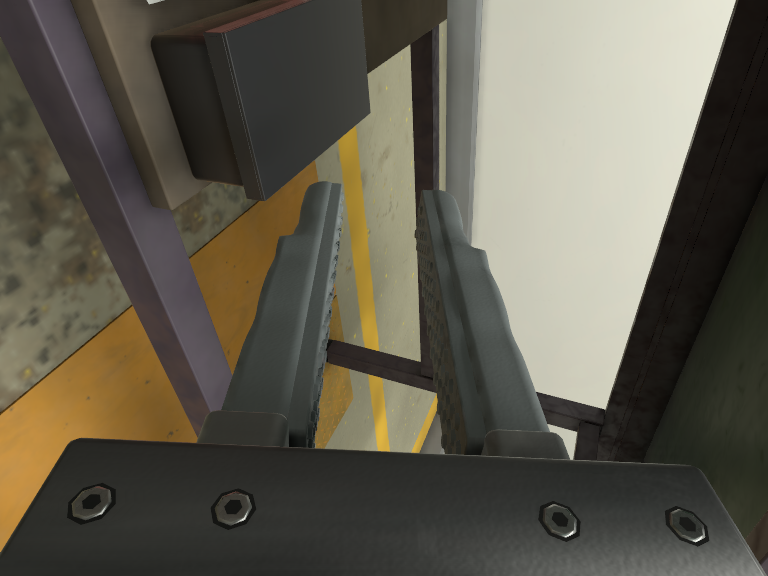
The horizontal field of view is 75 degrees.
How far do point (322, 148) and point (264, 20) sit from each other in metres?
0.084

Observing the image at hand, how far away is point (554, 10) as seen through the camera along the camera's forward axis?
1355mm

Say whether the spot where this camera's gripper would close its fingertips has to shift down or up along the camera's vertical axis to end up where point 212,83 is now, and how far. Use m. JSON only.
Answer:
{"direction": "up", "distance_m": 0.070}

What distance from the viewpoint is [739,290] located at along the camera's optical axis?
0.598 m

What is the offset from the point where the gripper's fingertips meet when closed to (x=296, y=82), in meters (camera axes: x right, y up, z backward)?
(-0.046, 0.084, -0.103)

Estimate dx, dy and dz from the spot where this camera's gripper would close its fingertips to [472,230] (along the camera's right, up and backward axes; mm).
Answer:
(330, 188, -1704)

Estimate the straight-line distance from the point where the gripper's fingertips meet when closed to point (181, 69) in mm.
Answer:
143

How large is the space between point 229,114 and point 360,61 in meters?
0.127

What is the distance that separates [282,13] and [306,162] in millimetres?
77

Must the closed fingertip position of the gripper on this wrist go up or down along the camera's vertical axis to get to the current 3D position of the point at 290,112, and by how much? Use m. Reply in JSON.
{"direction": "up", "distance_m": 0.068}

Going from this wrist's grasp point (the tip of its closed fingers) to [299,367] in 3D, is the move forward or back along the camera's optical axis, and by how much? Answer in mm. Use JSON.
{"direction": "back", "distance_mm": 76}

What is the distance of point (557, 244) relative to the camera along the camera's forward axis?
1766 millimetres

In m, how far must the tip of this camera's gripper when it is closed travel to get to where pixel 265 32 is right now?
0.132

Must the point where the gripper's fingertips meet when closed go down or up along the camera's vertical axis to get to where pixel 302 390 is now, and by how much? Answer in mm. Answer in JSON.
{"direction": "down", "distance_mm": 43}

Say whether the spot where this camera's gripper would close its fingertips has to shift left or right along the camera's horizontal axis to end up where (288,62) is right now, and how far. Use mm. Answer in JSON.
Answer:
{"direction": "left", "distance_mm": 48}

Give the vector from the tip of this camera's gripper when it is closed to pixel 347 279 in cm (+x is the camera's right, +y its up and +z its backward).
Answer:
(-8.4, -0.6, -100.5)

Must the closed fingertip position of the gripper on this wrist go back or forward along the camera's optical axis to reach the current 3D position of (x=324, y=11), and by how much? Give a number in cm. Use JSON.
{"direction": "forward", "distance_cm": 11.5}

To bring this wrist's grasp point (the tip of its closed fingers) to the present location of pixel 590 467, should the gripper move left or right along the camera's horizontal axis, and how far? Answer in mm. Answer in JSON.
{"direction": "right", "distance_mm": 28}

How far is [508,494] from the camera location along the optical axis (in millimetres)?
60

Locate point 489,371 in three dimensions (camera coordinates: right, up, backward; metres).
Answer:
(0.019, -0.015, -0.092)
